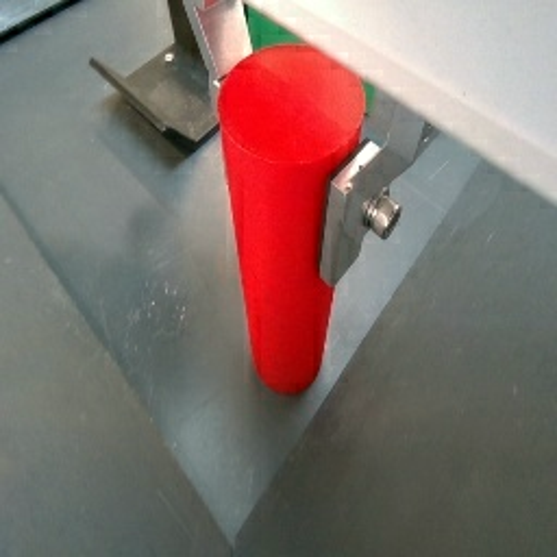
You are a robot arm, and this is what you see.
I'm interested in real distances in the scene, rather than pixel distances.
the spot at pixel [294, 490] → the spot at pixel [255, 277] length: 0.09 m
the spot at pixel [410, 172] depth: 0.31 m
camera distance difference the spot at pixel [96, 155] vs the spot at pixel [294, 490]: 0.15 m
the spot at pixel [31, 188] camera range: 0.31 m
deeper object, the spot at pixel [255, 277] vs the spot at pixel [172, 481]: the spot at pixel [172, 481]
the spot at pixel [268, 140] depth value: 0.11 m
